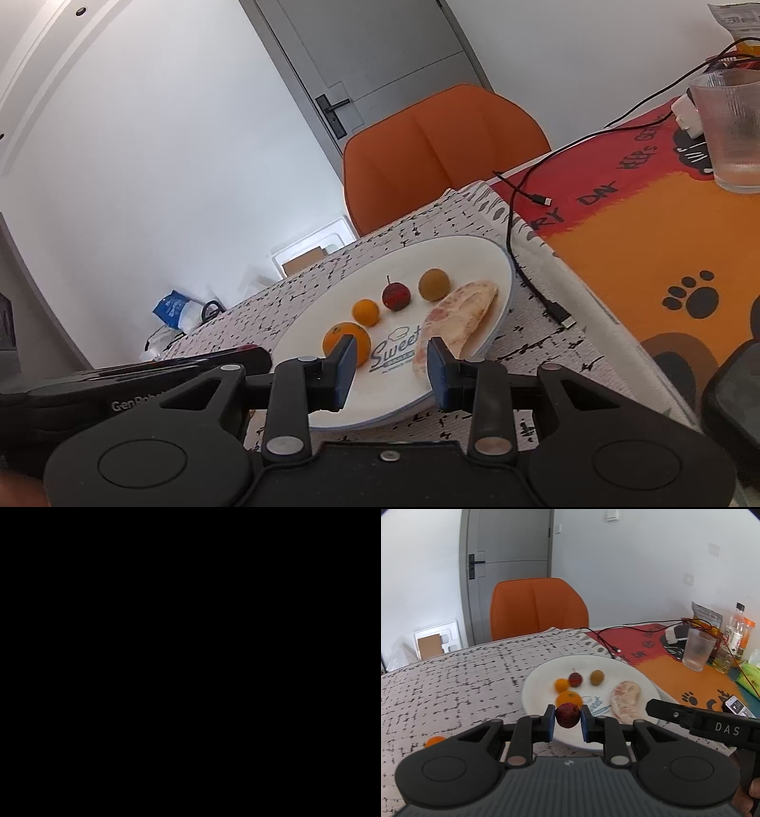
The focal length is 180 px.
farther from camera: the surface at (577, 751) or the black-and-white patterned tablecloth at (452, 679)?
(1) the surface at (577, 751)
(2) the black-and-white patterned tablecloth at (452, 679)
(2)

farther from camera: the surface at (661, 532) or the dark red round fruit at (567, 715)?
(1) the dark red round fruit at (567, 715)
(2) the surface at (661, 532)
(2)

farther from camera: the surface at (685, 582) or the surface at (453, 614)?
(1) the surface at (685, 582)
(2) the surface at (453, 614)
(2)

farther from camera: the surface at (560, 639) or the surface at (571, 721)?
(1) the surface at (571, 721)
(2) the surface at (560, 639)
(2)

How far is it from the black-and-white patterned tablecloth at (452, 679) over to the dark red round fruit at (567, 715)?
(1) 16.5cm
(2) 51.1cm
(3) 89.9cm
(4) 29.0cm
(4)

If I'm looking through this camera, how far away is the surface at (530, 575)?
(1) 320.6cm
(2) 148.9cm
(2)

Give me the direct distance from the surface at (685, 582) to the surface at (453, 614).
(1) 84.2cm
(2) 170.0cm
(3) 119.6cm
(2)

